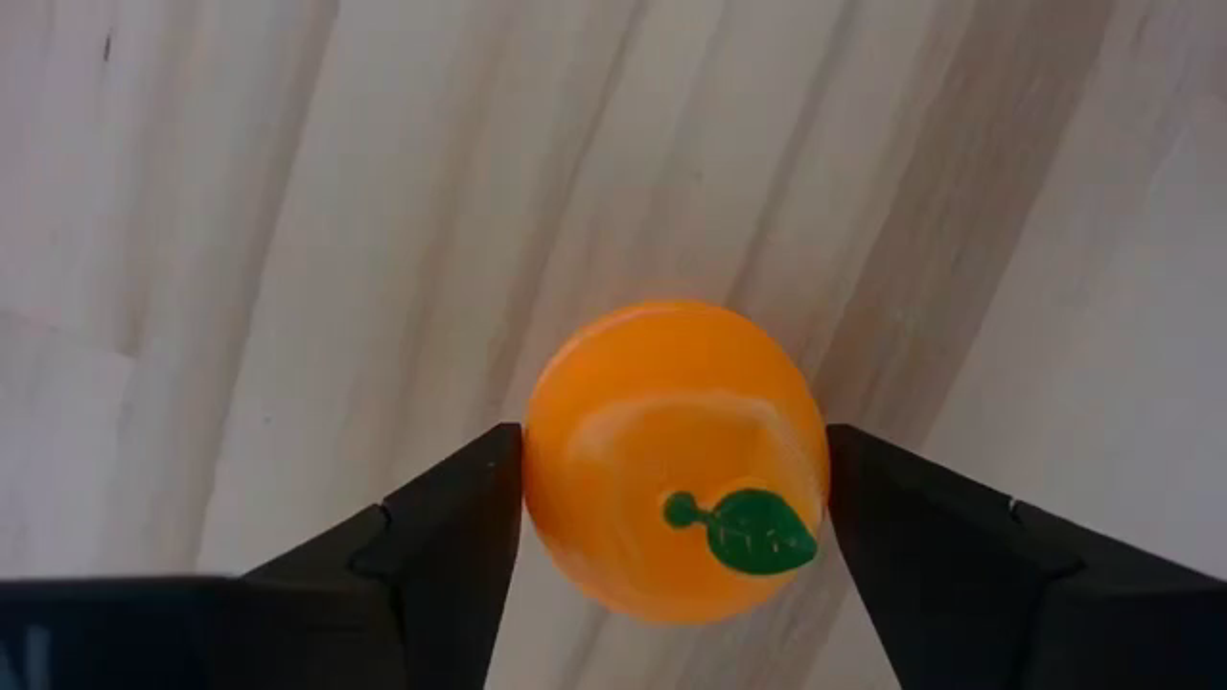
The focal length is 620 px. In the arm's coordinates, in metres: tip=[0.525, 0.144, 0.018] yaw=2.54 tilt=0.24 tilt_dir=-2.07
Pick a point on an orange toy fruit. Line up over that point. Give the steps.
Orange toy fruit: at (670, 460)
Going straight down, the gripper lands at: (675, 459)
Gap right in the picture: about -0.003 m
Gap up in the picture: about 0.008 m
Picture right, in the arm's axes = (cos(yaw), sin(yaw)) = (cos(2.54), sin(2.54)) = (-0.824, 0.566)
Picture up, in the arm's axes = (-sin(yaw), cos(yaw)) = (-0.566, -0.824)
Move = gap right * picture right + gap up * picture up = -0.003 * (-0.824, 0.566) + 0.008 * (-0.566, -0.824) = (-0.002, -0.008) m
Target = tip + move = (0.525, 0.144) + (-0.002, -0.008) = (0.523, 0.136) m
Distance to move = sqrt((-0.002)^2 + (-0.008)^2) = 0.008 m
Lined up before moving (within 0.02 m)? 0.008 < 0.02, so yes
